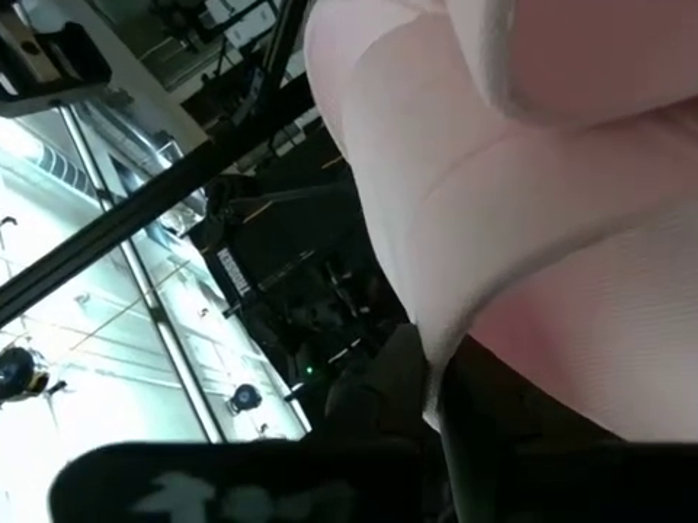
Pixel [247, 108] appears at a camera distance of 59.2 cm.
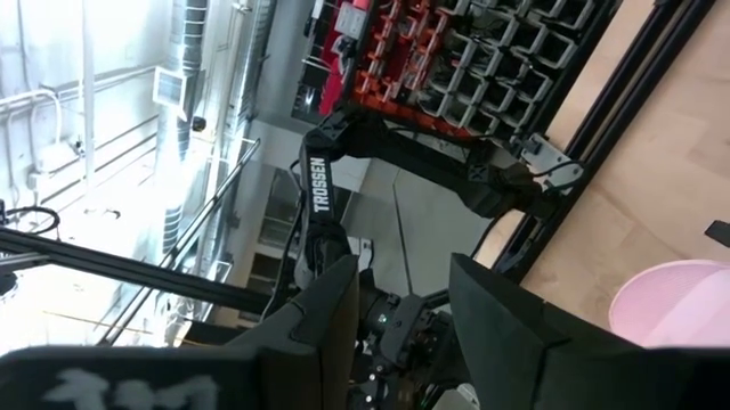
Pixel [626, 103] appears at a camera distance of 53.1 cm.
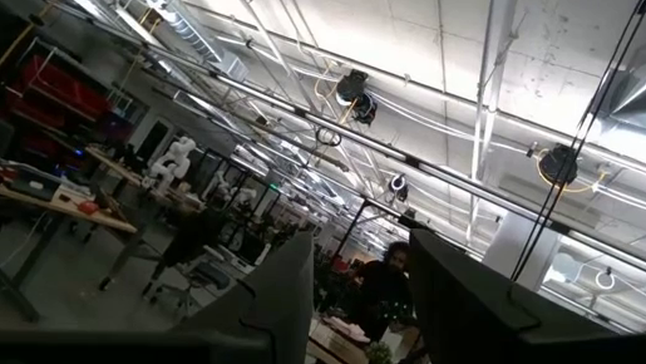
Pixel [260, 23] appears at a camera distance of 399.5 cm.
